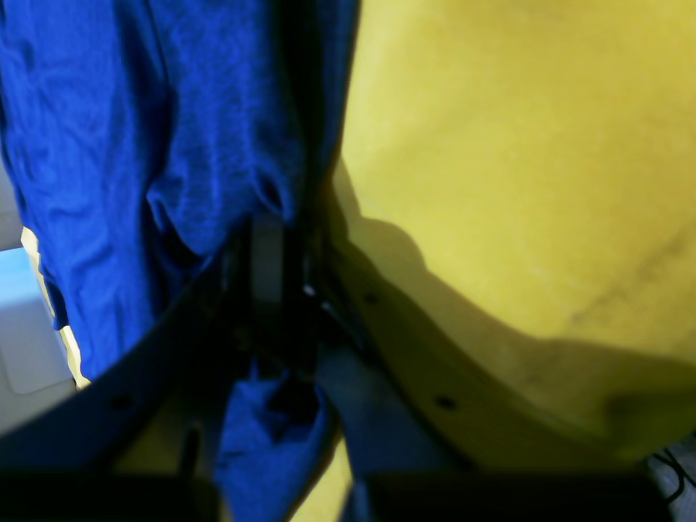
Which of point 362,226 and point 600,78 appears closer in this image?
point 600,78

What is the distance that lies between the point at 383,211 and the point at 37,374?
2.629 ft

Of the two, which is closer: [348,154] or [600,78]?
[600,78]

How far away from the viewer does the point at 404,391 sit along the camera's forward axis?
6.2 centimetres

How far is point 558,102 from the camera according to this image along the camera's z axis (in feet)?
0.265

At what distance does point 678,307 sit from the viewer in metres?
0.084

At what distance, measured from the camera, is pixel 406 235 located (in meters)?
0.110

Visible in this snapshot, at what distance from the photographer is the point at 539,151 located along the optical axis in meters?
0.085

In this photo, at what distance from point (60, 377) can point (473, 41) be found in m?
0.830

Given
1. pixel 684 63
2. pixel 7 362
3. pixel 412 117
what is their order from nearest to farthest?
1. pixel 684 63
2. pixel 412 117
3. pixel 7 362

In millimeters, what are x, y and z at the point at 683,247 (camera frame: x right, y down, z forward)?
(61, -2, 79)

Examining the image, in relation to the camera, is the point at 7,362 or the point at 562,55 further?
the point at 7,362

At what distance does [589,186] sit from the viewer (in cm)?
8.2

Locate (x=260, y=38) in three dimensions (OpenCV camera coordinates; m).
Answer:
(-0.022, -0.057, 0.099)

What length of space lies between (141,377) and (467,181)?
7.9 centimetres

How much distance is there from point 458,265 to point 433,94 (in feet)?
0.134

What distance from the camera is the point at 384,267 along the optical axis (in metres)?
0.114

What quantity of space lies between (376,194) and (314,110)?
0.092 ft

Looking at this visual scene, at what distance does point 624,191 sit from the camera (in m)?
0.080

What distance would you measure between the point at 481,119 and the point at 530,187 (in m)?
0.018

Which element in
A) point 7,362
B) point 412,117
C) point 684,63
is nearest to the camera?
point 684,63

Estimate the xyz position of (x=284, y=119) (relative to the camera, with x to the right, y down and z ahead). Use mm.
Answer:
(-17, -38, 104)

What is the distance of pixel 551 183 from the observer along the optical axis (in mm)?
85
